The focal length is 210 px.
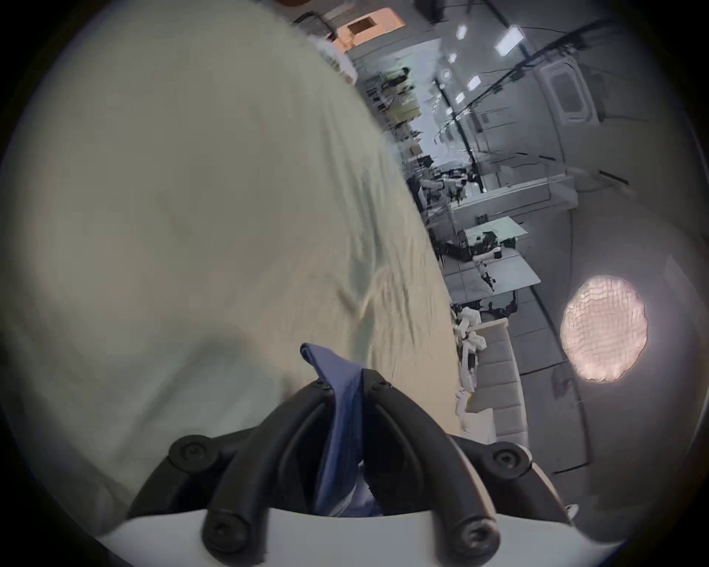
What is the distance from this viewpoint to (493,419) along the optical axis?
32.74 inches

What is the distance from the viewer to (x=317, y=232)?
0.200 m

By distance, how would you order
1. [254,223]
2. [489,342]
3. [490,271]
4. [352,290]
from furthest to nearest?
[490,271] → [489,342] → [352,290] → [254,223]

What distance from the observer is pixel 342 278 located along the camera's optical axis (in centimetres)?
22.0

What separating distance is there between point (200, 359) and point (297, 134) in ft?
0.817

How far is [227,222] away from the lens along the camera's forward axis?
11.5 centimetres

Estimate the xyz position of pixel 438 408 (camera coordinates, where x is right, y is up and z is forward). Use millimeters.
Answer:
(220, -325, 459)

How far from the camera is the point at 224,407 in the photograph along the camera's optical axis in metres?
0.086

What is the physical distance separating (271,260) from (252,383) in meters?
0.085

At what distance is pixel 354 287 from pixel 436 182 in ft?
13.650

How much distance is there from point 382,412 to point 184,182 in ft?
0.525

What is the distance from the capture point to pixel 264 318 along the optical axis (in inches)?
5.01

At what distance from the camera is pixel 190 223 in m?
0.092

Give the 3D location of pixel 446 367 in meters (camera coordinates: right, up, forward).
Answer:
(0.321, -0.292, 0.652)

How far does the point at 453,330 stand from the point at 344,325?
42.37 inches

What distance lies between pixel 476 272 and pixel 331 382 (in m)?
3.927

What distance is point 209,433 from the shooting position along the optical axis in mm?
73

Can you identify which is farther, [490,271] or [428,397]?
[490,271]

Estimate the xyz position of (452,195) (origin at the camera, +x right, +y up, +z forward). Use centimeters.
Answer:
(194.5, 177.2, 366.3)

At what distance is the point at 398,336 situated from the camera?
0.322m

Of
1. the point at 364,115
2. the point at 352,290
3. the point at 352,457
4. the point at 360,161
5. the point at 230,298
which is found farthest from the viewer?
the point at 364,115

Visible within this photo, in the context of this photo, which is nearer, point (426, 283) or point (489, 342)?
point (426, 283)

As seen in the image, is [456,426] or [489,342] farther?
[489,342]
